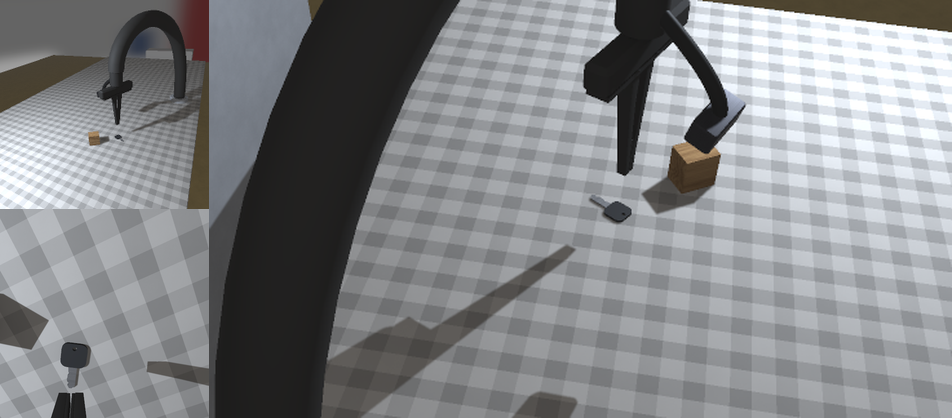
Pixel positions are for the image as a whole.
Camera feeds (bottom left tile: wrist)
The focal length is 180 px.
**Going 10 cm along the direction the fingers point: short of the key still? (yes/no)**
no

